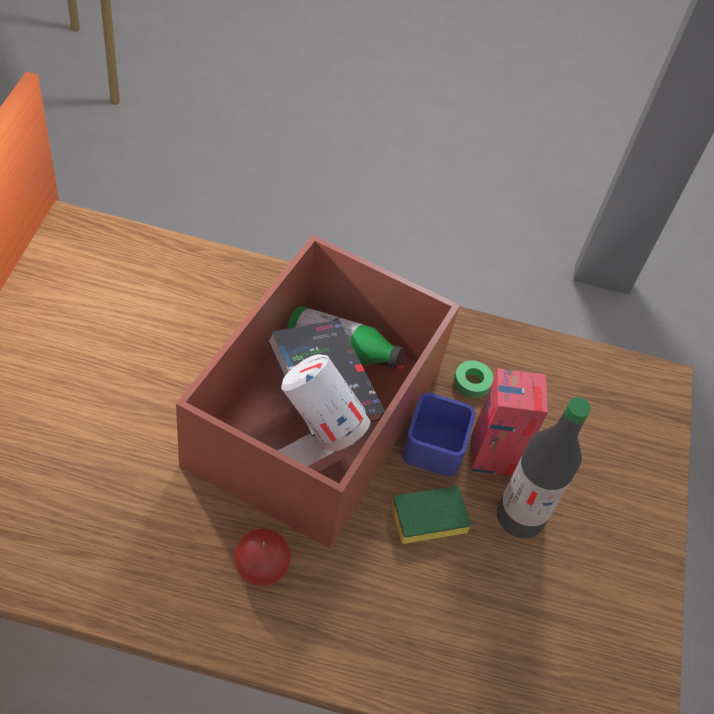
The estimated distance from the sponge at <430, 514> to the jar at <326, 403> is 0.25 m.
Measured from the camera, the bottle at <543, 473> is 1.35 m away.
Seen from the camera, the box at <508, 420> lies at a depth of 1.44 m.
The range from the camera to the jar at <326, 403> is 1.36 m.
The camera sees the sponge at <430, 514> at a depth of 1.48 m.
